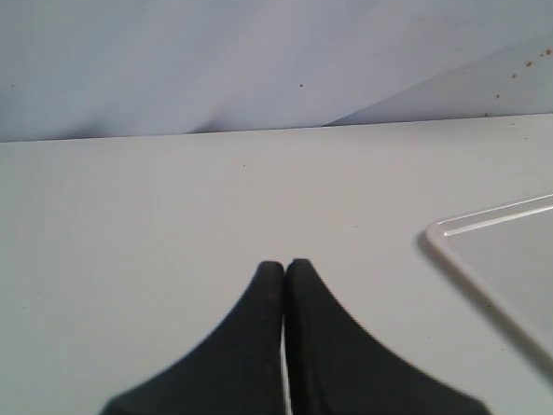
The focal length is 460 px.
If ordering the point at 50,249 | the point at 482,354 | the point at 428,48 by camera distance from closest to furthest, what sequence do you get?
the point at 482,354
the point at 50,249
the point at 428,48

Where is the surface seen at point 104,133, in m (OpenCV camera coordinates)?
(-0.254, -0.109, 0.682)

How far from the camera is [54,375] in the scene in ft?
1.088

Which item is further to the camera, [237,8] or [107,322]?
[237,8]

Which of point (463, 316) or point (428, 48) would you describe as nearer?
point (463, 316)

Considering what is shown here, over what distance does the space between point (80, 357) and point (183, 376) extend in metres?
0.316

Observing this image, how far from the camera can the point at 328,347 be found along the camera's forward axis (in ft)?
0.253

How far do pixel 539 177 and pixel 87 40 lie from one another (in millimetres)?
581

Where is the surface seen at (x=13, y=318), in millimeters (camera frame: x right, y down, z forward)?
(-212, 89, 381)

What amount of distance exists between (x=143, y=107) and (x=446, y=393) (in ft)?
2.148

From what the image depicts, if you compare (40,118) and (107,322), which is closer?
(107,322)

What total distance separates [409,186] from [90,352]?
36.6 cm

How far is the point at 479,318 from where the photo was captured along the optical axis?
0.356 meters

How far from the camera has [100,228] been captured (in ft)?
1.595

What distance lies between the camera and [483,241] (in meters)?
0.438

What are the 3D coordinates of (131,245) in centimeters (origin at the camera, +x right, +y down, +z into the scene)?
(-14.4, 3.8, 45.8)

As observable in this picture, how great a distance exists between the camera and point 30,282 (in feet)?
1.371

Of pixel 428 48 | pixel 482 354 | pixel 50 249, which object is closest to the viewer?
pixel 482 354

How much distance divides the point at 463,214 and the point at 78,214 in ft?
1.341

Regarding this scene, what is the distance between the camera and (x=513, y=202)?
0.475 metres

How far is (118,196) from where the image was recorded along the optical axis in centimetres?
54.4

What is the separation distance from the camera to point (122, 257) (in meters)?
0.443

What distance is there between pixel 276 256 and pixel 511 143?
1.261 feet
